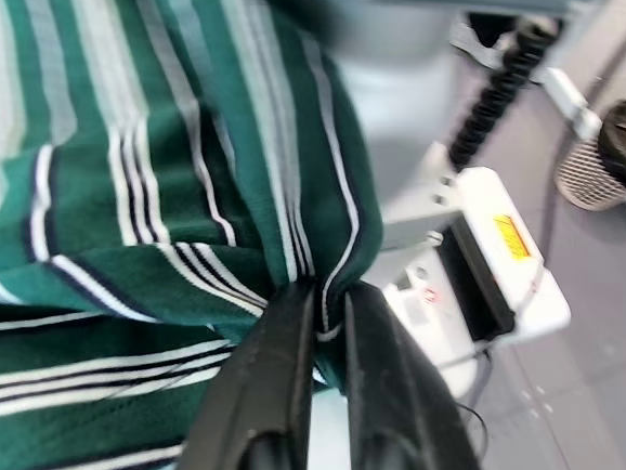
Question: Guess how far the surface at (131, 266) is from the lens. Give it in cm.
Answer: About 8.2 cm.

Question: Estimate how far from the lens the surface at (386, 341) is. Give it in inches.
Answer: 2.6 in.

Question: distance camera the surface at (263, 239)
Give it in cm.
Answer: It's roughly 9.0 cm from the lens.

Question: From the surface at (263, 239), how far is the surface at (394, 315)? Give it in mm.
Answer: It comes to 40 mm.

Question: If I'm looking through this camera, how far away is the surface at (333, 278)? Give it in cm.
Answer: The surface at (333, 278) sits about 8.5 cm away.

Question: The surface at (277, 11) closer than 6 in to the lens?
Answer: yes

